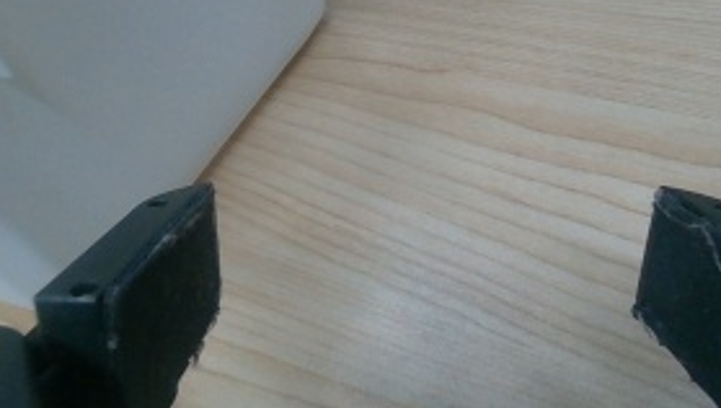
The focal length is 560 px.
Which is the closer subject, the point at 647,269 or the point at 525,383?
the point at 647,269

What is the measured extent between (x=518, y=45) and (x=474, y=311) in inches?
4.19

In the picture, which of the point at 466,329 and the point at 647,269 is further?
the point at 466,329

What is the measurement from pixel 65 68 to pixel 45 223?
1.46 inches

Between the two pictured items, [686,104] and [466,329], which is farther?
[686,104]

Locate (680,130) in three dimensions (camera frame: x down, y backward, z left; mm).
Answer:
(-21, -156, -91)

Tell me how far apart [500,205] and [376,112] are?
0.190 feet

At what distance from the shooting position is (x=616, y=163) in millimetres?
153

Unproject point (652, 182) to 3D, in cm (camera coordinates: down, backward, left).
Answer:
(-0.6, -14.7, -7.8)

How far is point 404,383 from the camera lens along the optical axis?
127 millimetres

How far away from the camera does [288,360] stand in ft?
0.450

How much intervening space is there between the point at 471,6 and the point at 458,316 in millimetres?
135

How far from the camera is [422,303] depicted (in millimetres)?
139

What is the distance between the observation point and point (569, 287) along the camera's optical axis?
5.24 inches

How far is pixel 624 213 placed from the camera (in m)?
0.143

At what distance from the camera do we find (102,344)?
65 mm

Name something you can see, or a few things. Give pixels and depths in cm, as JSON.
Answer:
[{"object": "box wall", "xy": [63, 40], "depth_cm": 12.9}]

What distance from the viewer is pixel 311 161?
181 mm
